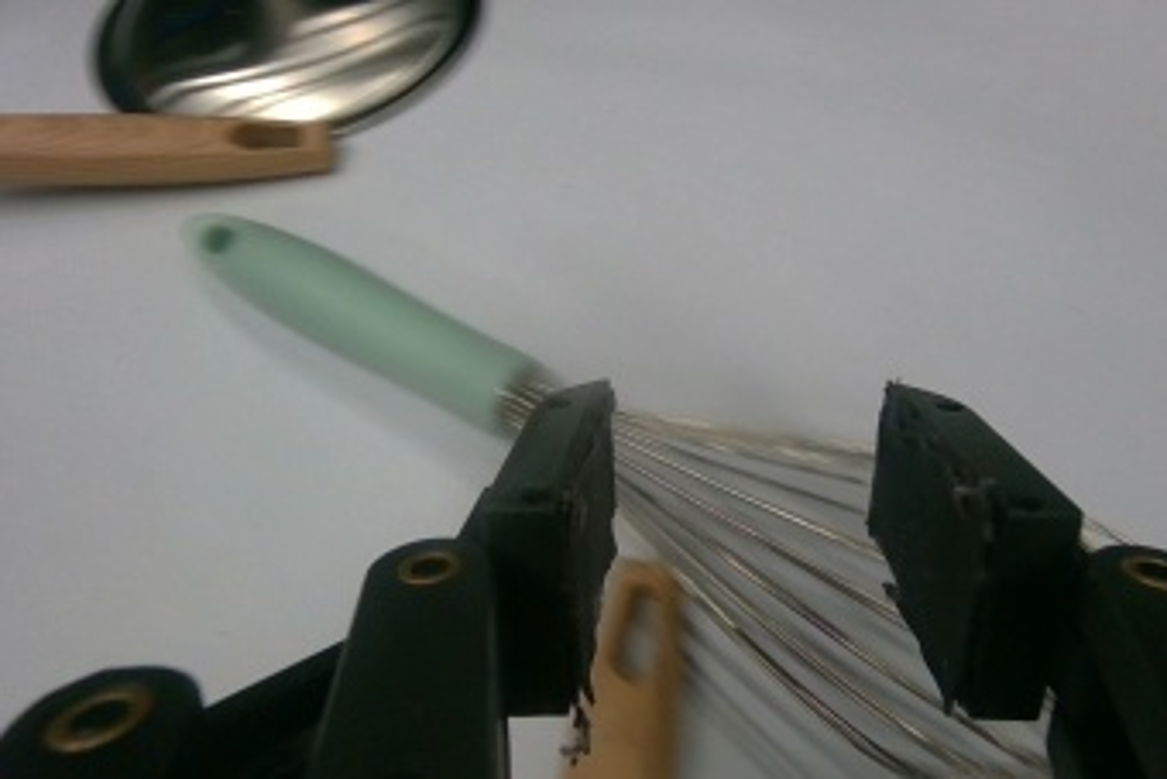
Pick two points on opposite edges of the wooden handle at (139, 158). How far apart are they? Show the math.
Actual size ≈ 2.1 cm
Opposite edges: (139, 114), (139, 183)
Size in the image = 183 − 114 = 69 px
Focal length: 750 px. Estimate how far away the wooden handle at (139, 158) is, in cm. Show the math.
Distance = focal length × actual size ÷ size in the image = 750 × 2.1 ÷ 69 = 22.8 cm
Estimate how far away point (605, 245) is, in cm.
23.7
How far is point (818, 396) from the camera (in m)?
0.211
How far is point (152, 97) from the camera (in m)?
0.266
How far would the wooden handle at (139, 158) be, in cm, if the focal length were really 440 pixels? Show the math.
Distance = focal length × actual size ÷ size in the image = 440 × 2.1 ÷ 69 = 13.4 cm
